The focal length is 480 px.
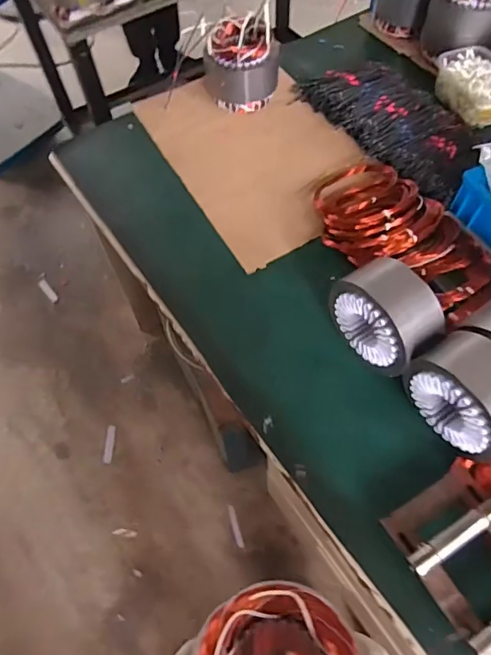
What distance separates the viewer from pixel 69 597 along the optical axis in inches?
51.40

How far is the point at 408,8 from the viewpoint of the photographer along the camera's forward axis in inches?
44.47

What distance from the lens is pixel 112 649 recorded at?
1.25 meters

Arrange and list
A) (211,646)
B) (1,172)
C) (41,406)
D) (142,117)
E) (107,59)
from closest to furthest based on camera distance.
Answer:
(211,646) < (142,117) < (41,406) < (1,172) < (107,59)

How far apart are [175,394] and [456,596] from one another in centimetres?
110.2

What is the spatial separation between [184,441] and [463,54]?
1.23 metres

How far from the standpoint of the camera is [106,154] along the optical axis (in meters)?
0.92

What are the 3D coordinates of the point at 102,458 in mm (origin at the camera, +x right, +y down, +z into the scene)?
(-441, 405, 1473)

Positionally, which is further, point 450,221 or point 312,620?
point 450,221

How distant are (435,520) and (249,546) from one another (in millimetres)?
864

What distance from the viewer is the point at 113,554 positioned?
134.1 cm

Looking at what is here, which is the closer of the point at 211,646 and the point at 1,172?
the point at 211,646

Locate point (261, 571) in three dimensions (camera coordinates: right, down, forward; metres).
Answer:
(0.043, 0.662, 1.310)

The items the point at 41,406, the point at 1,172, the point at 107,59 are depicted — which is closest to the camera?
the point at 41,406

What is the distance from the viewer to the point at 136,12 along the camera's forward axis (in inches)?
46.69

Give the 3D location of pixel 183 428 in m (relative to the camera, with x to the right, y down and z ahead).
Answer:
(-0.195, 0.314, 1.491)

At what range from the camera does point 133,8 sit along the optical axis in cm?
117.6

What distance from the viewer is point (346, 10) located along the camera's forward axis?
1.24 meters

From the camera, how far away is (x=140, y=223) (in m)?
0.83

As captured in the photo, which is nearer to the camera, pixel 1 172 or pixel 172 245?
pixel 172 245

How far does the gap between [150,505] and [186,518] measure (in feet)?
0.38

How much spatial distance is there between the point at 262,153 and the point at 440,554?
76.5 centimetres

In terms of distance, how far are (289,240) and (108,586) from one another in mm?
1077
